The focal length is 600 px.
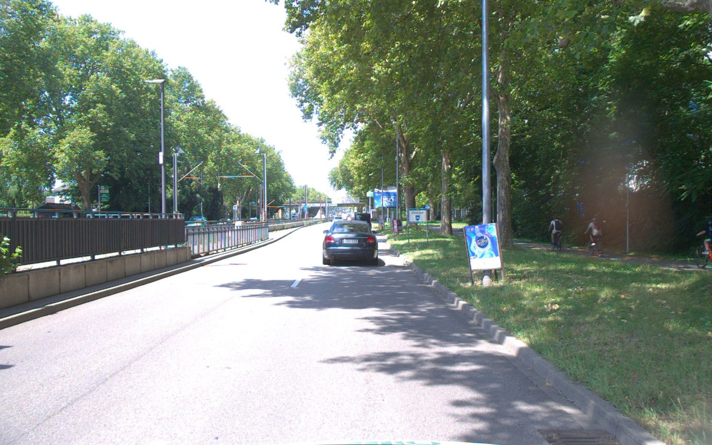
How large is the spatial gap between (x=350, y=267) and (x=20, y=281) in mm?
10191

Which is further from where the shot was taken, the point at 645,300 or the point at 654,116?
the point at 654,116

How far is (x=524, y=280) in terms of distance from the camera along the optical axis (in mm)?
11313

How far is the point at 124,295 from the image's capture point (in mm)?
10941

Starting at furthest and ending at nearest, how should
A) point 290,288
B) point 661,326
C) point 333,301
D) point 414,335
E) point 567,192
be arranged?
point 567,192 → point 290,288 → point 333,301 → point 414,335 → point 661,326

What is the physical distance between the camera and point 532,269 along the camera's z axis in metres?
13.6

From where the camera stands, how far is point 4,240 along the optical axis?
8.57 metres

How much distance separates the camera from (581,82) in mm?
36036

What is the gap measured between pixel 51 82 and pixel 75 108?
24925 mm

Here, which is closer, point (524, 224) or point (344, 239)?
point (344, 239)

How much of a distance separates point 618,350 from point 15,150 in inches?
2403

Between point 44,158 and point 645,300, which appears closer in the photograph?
point 645,300

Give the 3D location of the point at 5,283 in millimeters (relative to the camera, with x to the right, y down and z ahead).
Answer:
(-5192, 901, 8721)

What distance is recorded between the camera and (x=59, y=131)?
59.7m

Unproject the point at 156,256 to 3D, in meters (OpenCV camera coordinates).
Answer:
(-5.28, 0.93, 15.42)

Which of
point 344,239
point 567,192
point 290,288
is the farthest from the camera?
point 567,192

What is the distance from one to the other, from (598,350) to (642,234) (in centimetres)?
3197

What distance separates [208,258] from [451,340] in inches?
524

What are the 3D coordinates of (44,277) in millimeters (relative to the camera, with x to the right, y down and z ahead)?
(-5193, 920, 9801)

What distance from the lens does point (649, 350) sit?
5781mm

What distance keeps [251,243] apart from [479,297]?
2132 cm

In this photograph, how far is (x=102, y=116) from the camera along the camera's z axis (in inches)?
2350

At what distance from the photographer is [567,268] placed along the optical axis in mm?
13766
